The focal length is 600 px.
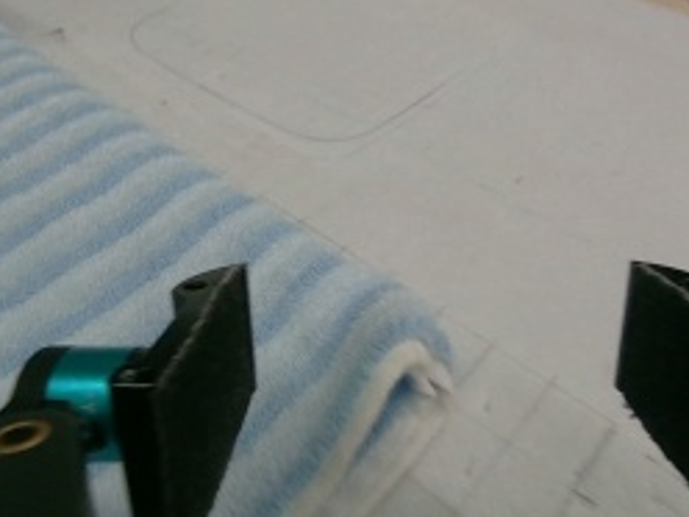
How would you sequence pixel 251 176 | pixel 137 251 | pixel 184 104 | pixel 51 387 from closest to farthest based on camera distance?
pixel 51 387
pixel 137 251
pixel 251 176
pixel 184 104

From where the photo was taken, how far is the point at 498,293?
0.188 metres

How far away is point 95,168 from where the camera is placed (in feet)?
0.741

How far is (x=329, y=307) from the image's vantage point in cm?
17.4

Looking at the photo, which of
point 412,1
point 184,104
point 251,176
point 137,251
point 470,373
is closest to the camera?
point 470,373

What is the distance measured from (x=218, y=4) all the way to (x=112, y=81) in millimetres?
85

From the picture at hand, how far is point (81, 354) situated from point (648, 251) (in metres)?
0.184

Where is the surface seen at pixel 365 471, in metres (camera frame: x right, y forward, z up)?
(0.005, 0.148, -0.053)

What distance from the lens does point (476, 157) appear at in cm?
23.5

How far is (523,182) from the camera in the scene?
0.738 feet

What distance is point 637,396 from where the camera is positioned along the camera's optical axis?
9.5cm

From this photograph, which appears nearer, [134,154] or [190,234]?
[190,234]

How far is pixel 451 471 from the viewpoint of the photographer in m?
0.148

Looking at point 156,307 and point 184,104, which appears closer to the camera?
point 156,307

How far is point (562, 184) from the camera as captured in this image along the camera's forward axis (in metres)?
0.225

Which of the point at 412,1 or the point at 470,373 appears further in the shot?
the point at 412,1

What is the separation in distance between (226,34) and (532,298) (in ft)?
0.658

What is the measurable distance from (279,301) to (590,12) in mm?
255

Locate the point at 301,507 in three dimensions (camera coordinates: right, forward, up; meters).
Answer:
(-0.010, 0.141, -0.059)

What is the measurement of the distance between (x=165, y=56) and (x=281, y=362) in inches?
7.06

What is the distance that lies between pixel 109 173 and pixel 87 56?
0.295 ft

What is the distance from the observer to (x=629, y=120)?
25.4 cm

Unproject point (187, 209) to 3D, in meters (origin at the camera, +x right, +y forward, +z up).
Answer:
(-0.052, 0.206, 0.016)
